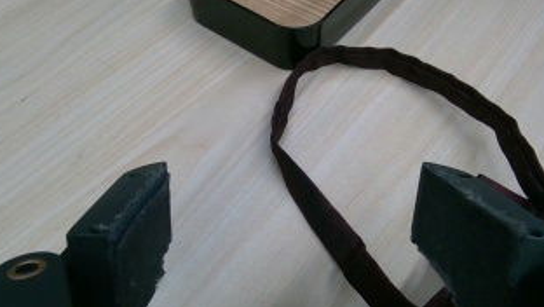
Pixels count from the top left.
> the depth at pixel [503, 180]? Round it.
0.18 meters
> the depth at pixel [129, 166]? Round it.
0.19 meters
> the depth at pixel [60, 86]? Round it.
0.22 meters
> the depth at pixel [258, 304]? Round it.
0.15 meters
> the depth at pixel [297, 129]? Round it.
0.20 meters
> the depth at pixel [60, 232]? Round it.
0.17 meters
